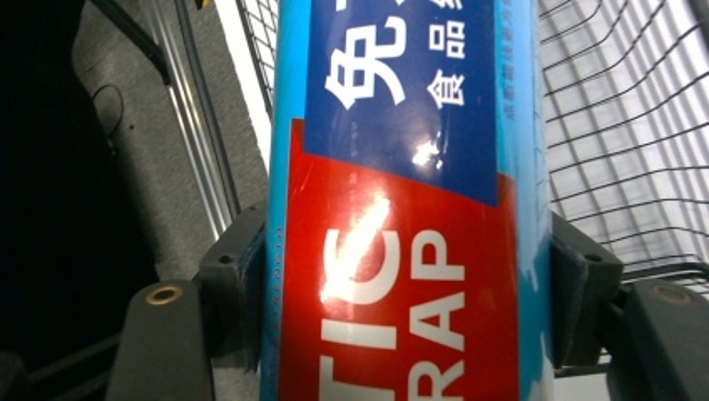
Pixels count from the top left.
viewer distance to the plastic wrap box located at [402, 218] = 62 mm
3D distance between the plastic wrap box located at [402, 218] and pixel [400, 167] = 9 mm
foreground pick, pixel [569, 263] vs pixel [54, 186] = pixel [569, 263]
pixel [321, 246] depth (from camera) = 66 mm
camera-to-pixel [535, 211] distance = 68 mm
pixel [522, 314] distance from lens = 65 mm
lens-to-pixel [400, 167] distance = 63 mm
